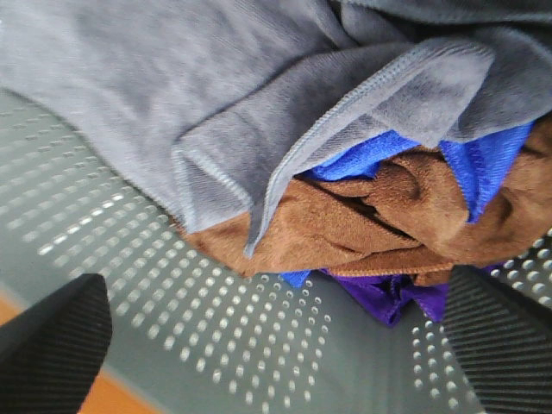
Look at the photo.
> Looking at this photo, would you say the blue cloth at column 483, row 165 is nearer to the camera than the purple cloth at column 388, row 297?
yep
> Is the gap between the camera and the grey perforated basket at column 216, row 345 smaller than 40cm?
yep
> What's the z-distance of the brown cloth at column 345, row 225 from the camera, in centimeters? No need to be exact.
27cm
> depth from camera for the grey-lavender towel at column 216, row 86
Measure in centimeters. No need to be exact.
25cm
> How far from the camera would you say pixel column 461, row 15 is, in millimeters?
201mm
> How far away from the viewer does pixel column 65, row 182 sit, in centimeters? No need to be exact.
27cm
